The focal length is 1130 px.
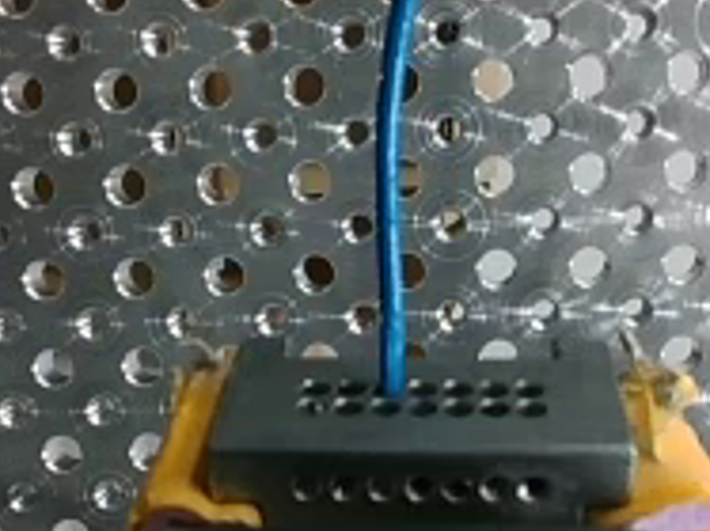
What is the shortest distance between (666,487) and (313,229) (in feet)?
0.474

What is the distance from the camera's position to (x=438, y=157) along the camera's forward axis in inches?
9.65

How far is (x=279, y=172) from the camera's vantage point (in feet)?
0.816

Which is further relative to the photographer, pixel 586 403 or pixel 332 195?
pixel 332 195

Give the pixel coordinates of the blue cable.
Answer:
[389, 119]

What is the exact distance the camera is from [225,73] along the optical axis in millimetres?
247

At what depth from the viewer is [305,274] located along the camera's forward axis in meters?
0.253

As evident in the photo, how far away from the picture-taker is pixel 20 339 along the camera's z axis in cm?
26.0

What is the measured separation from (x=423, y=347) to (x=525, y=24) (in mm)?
72

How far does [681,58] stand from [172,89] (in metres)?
0.107

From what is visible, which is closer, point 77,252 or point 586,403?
point 586,403

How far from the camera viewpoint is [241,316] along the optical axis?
0.254 metres

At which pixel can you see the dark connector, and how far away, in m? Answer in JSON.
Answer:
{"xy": [415, 419], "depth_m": 0.118}

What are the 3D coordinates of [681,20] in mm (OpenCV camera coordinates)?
(68, -51, 236)

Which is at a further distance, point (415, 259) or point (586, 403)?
point (415, 259)

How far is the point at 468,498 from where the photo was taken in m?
0.114

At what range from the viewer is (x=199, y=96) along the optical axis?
24.9 cm

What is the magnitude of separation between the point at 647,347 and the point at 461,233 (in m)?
0.048

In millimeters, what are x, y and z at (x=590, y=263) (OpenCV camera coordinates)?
(51, 0, 245)
